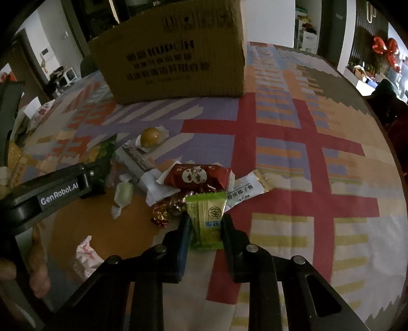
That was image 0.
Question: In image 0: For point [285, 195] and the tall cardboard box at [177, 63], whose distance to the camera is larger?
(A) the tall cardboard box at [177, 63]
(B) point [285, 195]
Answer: (A)

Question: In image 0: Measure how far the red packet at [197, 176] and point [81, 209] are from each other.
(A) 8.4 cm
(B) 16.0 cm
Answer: (B)

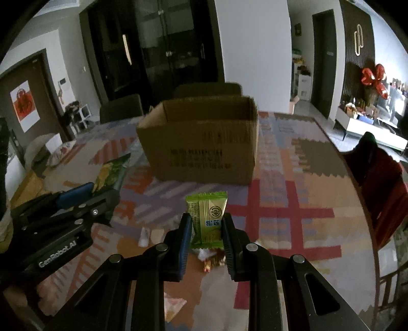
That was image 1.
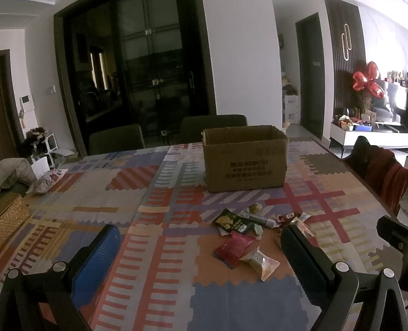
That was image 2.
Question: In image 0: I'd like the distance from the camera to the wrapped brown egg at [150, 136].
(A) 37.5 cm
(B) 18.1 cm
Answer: (B)

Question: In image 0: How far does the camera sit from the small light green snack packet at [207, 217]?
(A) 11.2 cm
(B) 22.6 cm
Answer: (A)

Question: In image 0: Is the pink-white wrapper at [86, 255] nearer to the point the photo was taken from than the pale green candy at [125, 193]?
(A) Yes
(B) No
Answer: (A)

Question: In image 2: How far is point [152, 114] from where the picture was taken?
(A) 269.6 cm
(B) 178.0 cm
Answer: (B)

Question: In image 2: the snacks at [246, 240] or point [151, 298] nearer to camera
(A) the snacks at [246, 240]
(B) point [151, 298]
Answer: (B)

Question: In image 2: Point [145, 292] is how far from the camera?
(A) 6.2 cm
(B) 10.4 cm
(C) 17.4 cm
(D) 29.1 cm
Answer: (D)

